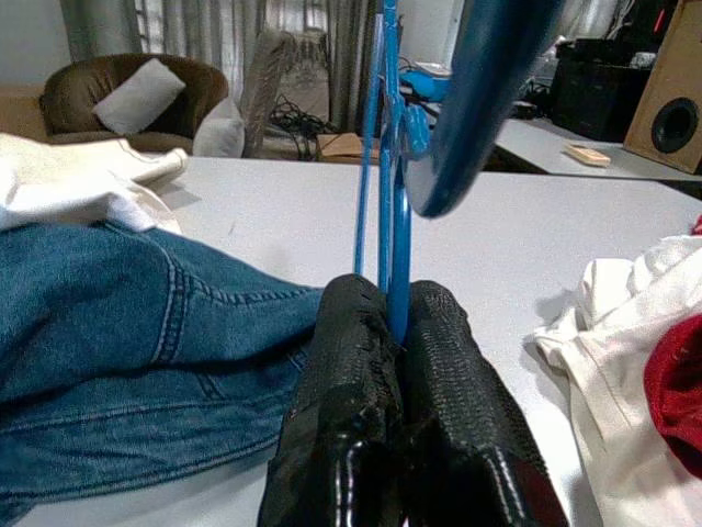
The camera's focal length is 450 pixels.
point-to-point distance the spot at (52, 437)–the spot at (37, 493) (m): 0.025
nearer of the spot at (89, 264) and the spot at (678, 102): spot at (89, 264)
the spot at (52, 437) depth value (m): 0.198
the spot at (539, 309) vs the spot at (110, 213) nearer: spot at (110, 213)
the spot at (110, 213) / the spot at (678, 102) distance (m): 1.105
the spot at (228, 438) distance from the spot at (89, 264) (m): 0.108
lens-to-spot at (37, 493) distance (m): 0.197
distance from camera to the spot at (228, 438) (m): 0.224
